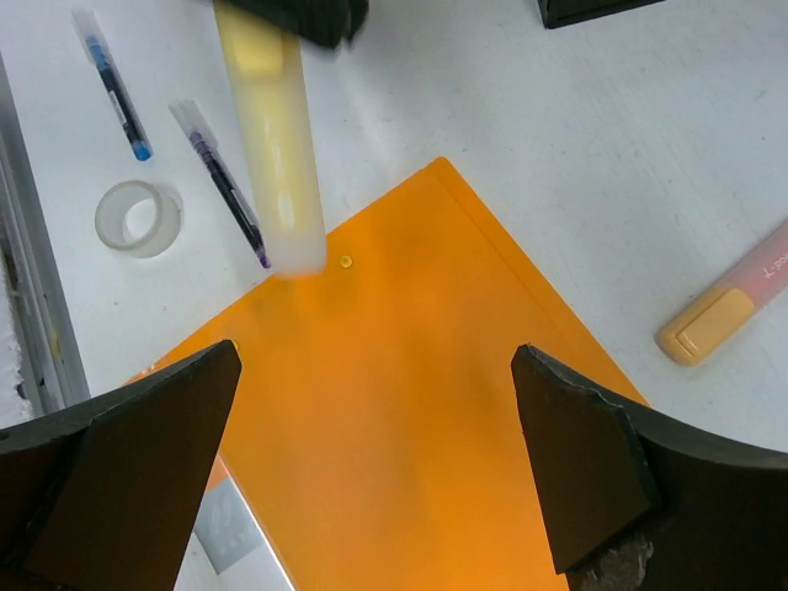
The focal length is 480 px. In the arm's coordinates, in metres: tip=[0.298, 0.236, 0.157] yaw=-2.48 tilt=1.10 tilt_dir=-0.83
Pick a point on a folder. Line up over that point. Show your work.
Folder: at (405, 419)
Spot straight below the gripper: (417, 379)
Error right in the picture ≈ -0.007 m
Error up in the picture ≈ -0.022 m
Picture right, in the arm's axes = (cos(yaw), sin(yaw)) = (cos(-2.48), sin(-2.48)) = (-0.789, -0.614)
Picture up, in the arm's axes = (-sin(yaw), cos(yaw)) = (0.614, -0.789)
Move = error right × picture right + error up × picture up = -0.007 × (-0.789, -0.614) + (-0.022) × (0.614, -0.789) = (-0.008, 0.022) m
Target = tip + move = (0.298, 0.236) + (-0.008, 0.022) = (0.290, 0.258) m
Length of the move = √((-0.008)² + 0.022²) = 0.023 m
Lined up to begin with (within 0.02 m)? 0.023 ≥ 0.02, so no
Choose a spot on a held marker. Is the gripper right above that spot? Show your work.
Held marker: at (273, 134)
Spot straight below the gripper: (417, 379)
Error right in the picture ≈ -0.035 m
Error up in the picture ≈ 0.075 m
Picture right, in the arm's axes = (cos(yaw), sin(yaw)) = (cos(-2.48), sin(-2.48)) = (-0.789, -0.614)
Picture up, in the arm's axes = (-sin(yaw), cos(yaw)) = (0.614, -0.789)
Move = error right × picture right + error up × picture up = -0.035 × (-0.789, -0.614) + 0.075 × (0.614, -0.789) = (0.074, -0.038) m
Target = tip + move = (0.298, 0.236) + (0.074, -0.038) = (0.372, 0.198) m
Length of the move = √(0.074² + (-0.038)²) = 0.083 m
Lined up (within 0.02 m)? 0.083 ≥ 0.02, so no
